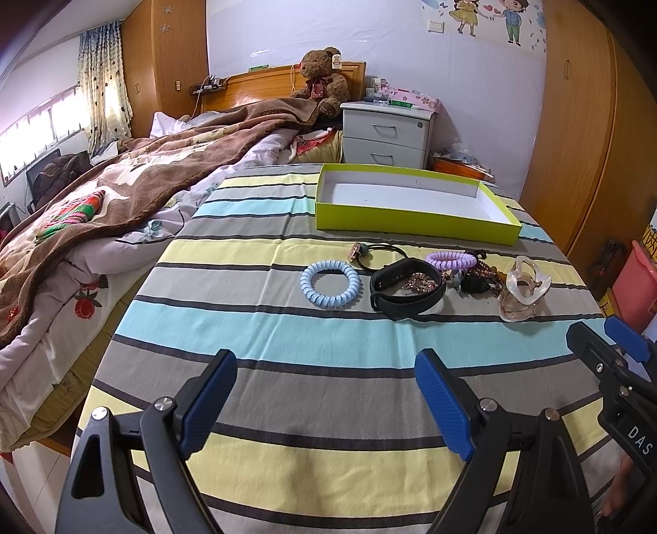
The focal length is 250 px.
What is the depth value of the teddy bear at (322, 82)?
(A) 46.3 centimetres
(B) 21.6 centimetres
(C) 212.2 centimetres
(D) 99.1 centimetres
(D) 99.1 centimetres
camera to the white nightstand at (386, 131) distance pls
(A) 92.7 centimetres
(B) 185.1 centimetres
(A) 92.7 centimetres
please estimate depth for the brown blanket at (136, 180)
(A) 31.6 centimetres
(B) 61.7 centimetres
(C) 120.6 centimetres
(B) 61.7 centimetres
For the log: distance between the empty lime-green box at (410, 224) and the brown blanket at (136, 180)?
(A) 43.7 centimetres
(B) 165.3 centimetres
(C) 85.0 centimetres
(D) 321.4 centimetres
(C) 85.0 centimetres
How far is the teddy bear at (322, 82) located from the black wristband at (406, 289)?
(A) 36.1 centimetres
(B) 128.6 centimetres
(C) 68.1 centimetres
(B) 128.6 centimetres
